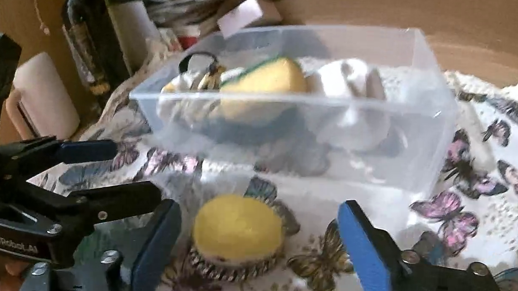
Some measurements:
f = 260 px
Q: Before the grasp: does the yellow felt ball at pixel 235,229 fit within a 2.6 centimeters grip aperture?
A: no
Q: Let me check the distance from the dark bottle at pixel 88,25 to the yellow felt ball at pixel 235,229.
A: The straight-line distance between the dark bottle at pixel 88,25 and the yellow felt ball at pixel 235,229 is 34.7 centimeters.
Q: What's the depth of the yellow felt ball at pixel 235,229 in this frame?
A: The camera is separated from the yellow felt ball at pixel 235,229 by 12.0 centimeters.
